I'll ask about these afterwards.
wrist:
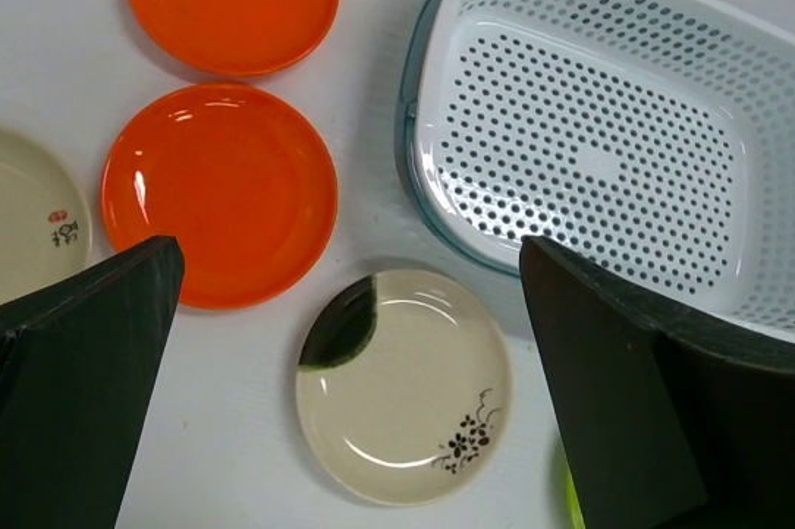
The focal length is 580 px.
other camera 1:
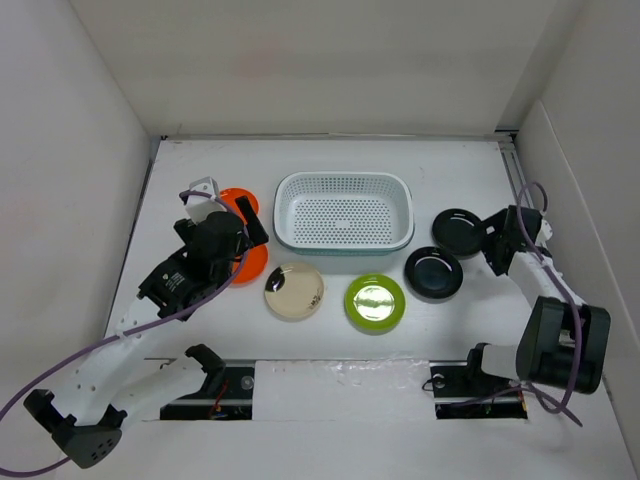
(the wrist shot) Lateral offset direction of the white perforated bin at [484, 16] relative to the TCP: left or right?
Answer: I'm going with right.
